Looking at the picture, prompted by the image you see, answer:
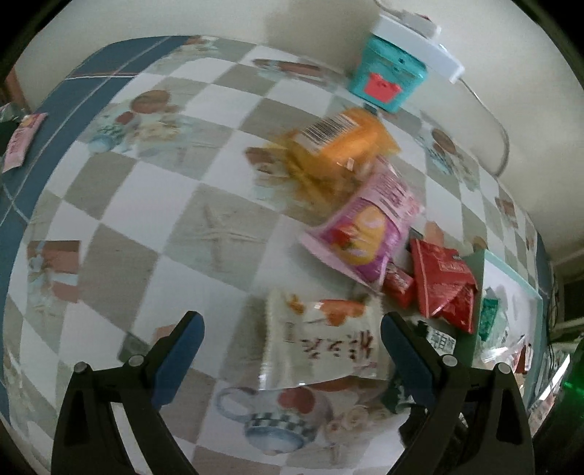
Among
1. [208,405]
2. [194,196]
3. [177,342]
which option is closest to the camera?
[177,342]

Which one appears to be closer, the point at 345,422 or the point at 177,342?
the point at 177,342

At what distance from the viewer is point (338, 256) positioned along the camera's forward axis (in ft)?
0.456

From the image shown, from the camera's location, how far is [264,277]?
147 millimetres

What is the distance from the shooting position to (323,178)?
0.497 feet

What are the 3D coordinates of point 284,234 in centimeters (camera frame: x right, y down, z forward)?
(-0.5, -1.2, 15.8)

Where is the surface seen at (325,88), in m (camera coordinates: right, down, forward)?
(0.042, -0.201, 0.221)

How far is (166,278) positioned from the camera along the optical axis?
0.132 metres

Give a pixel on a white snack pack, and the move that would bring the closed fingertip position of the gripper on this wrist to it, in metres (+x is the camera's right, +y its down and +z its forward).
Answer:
[323, 344], offset (0.020, 0.020, -0.006)

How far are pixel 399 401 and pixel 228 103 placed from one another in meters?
0.299

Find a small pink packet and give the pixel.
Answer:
(22, 140)

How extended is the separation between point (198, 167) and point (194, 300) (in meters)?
0.101

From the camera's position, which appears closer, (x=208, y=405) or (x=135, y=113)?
(x=208, y=405)

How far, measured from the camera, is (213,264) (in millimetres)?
142

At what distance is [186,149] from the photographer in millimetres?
159

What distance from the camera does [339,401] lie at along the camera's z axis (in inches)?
5.26

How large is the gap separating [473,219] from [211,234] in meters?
0.305

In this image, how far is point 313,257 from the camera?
15.8 centimetres

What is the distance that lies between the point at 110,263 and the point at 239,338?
10.9 centimetres
